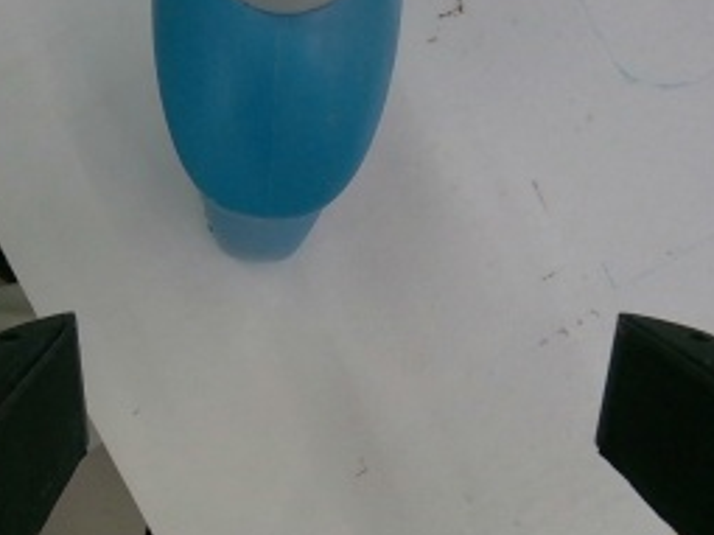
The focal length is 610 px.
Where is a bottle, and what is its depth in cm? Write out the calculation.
Position in the image: (278, 99)
Edges: (166, 116), (379, 116)
Apparent size = 379 - 166 = 213 px
Real size: about 4.7 cm
Depth = focal length * real size / apparent size = 610 * 4.7 / 213 = 13.5 cm
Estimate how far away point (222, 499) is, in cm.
28.4
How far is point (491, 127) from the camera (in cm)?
29.1
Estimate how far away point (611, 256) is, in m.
0.295
